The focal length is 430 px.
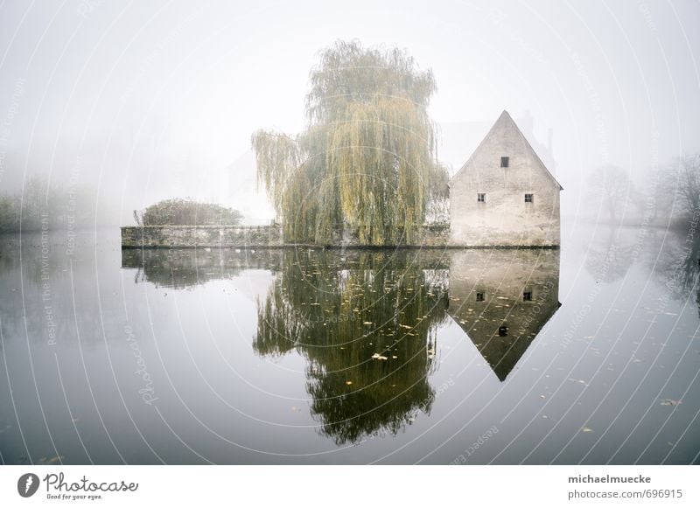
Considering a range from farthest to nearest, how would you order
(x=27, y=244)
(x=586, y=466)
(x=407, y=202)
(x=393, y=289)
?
(x=27, y=244) > (x=407, y=202) > (x=393, y=289) > (x=586, y=466)

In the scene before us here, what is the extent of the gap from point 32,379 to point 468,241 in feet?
59.6

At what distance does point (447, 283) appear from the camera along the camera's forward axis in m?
9.81

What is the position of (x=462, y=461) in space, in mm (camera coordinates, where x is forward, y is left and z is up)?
(3230, -840, -1549)

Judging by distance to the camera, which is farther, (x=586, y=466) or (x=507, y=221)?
(x=507, y=221)

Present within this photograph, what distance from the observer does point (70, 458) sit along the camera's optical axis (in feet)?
10.4

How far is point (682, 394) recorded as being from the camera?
156 inches

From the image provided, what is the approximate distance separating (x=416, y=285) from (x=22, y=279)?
9.68 meters

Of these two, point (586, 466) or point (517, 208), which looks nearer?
point (586, 466)

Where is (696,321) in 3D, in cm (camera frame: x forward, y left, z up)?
(639, -511, -100)

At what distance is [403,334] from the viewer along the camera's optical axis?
573 centimetres

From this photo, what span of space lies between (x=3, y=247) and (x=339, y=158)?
53.6 ft

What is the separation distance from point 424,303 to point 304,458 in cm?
477

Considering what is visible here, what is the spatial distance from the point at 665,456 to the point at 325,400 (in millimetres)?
2670

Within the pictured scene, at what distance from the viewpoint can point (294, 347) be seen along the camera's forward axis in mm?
5332

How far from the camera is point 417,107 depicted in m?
18.7

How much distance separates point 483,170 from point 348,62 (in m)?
7.84

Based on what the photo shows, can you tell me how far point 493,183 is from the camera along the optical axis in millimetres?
20125

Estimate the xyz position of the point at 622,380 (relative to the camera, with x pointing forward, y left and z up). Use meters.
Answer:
(4.23, -2.67, -1.24)

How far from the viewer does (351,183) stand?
16875 millimetres

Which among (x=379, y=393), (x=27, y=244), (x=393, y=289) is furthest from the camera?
(x=27, y=244)

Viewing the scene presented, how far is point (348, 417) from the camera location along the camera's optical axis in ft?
11.6

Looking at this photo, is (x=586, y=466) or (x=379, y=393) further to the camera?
(x=379, y=393)
